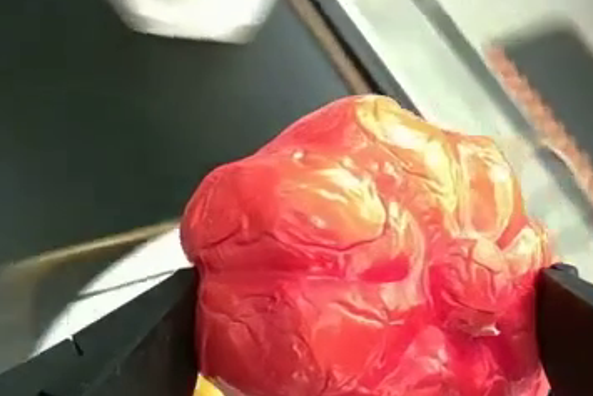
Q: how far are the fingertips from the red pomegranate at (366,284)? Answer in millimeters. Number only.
16

